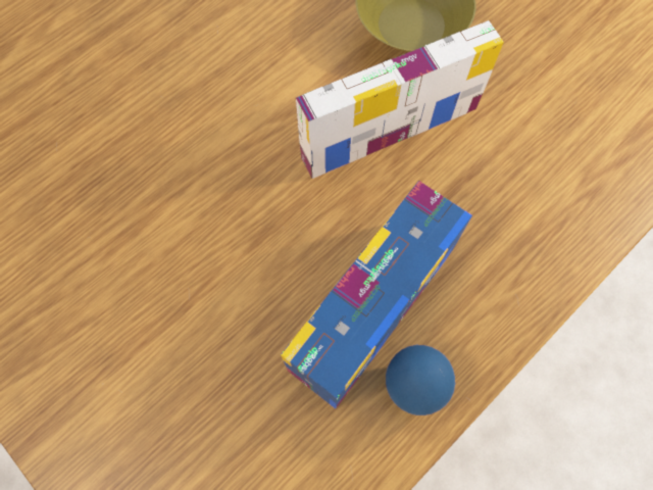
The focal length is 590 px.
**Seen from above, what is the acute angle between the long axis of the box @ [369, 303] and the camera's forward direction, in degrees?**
38°

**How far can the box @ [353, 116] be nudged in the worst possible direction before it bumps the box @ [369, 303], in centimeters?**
9 centimeters

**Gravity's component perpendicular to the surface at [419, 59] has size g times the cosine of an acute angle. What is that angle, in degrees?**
0°

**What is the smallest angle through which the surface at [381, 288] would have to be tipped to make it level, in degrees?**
0°

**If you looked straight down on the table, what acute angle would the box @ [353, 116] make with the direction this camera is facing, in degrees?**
66°

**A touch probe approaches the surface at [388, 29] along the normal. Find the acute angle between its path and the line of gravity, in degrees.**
0°

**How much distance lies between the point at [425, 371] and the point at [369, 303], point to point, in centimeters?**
8 centimeters

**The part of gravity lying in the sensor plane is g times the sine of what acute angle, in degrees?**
21°

